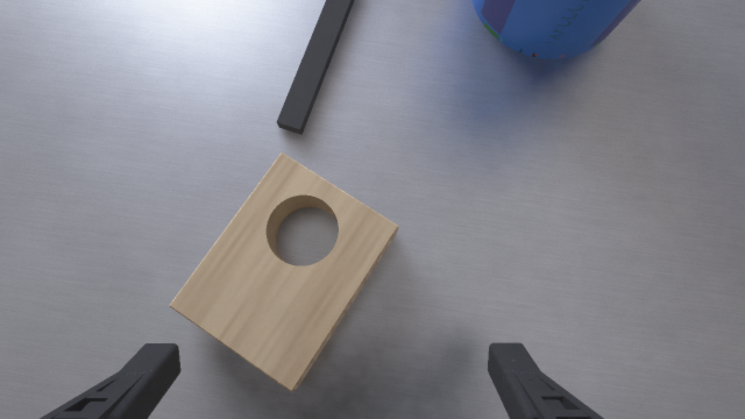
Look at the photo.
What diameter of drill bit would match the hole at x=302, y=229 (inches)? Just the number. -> 1
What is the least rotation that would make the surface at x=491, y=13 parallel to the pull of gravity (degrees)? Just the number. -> 2
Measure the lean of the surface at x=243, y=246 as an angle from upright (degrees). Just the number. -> 90
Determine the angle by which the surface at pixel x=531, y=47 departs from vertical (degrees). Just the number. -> 2
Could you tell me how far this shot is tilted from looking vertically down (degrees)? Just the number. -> 13
